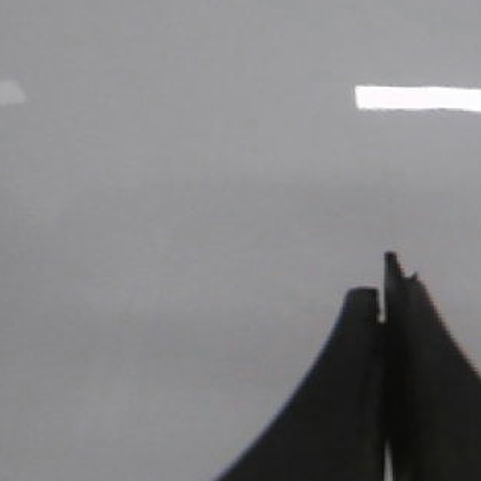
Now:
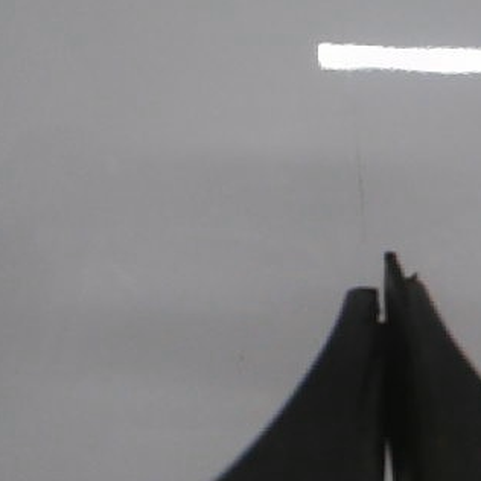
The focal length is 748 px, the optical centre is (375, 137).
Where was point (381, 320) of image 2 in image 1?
on the gripper
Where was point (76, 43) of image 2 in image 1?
[147, 169]
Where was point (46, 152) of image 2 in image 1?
[116, 268]
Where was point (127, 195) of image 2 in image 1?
[187, 309]
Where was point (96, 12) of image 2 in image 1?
[165, 142]
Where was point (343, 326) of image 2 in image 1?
on the gripper
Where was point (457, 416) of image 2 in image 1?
on the gripper
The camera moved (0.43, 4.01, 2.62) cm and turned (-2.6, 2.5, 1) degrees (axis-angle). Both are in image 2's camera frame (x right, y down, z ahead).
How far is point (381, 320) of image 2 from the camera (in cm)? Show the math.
Same point in image 1: it moves with the camera, so can't triangulate
Depth by eye ≈ 10.0 cm
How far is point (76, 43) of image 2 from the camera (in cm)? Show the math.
Same point in image 1: (147, 169)
Lens distortion: small
Corrected for the turn = (147, 169) rotated by (2.6, -2.5, -1) degrees = (111, 140)
Parallax in y = 140 - 43 = 97 px
Pixels from centre = 140 - 137 = 3 px
Depth = (focal length · move down - pixels from centre · move ahead) / parallax = (748 · 4.01 - 3 · 2.62) / 97 = (2999.48 - 7.86) / 97 = 2991.62 / 97 = 30.8 cm
